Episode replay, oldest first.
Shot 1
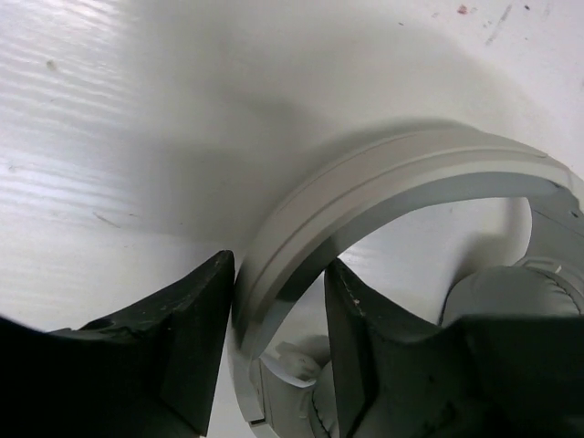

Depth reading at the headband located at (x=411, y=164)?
114 mm
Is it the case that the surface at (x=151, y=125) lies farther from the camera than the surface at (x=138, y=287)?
no
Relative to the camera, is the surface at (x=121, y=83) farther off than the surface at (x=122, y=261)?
no
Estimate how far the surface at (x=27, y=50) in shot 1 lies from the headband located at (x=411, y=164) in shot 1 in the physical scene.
125 mm
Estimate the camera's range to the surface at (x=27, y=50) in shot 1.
110 mm
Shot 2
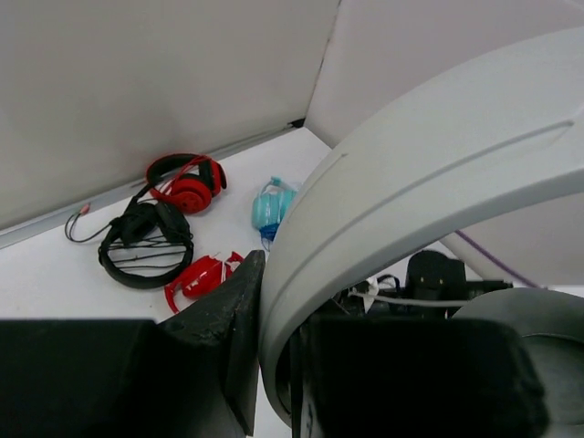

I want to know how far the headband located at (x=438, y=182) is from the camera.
61 mm
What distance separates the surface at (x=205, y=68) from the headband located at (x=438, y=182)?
777 mm
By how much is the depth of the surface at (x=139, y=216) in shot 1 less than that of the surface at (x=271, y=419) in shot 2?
442 mm
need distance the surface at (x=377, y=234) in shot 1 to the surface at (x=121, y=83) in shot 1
131 mm
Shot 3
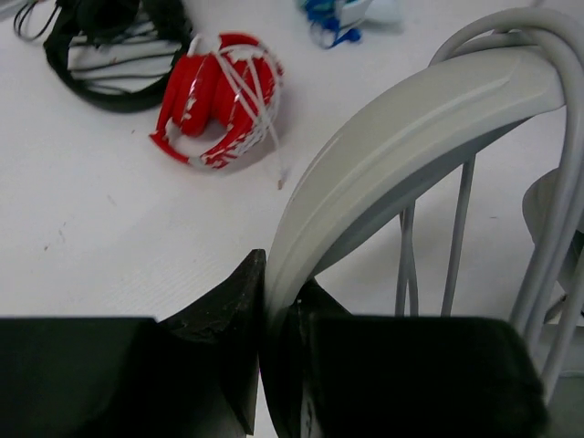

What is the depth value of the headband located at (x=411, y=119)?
85 mm
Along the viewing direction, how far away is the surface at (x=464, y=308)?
373 mm
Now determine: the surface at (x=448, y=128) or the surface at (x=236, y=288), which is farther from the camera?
the surface at (x=236, y=288)
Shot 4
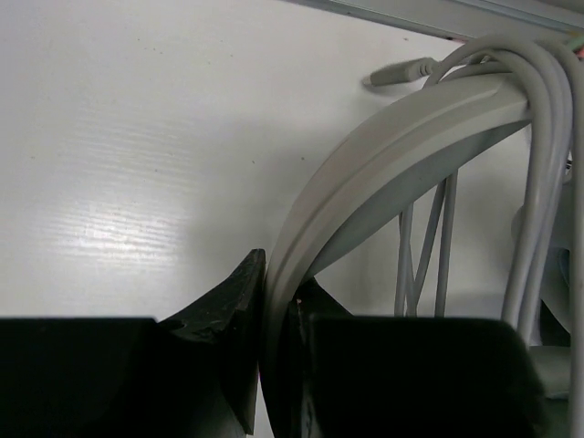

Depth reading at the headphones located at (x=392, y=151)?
88 mm
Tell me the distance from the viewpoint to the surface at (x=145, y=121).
206 mm
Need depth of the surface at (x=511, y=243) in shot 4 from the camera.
258 mm
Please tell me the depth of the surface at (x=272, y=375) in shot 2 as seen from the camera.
99 mm
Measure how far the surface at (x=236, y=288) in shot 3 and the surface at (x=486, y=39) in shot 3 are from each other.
98 mm
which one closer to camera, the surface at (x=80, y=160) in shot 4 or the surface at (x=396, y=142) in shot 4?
the surface at (x=396, y=142) in shot 4
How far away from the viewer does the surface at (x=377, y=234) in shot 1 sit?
185 mm
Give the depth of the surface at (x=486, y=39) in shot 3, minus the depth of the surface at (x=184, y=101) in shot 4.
-112 mm
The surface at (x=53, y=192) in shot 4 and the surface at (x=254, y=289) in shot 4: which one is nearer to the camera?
the surface at (x=254, y=289) in shot 4
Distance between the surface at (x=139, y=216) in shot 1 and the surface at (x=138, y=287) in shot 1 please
36 mm
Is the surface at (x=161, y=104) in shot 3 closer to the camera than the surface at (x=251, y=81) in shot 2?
yes
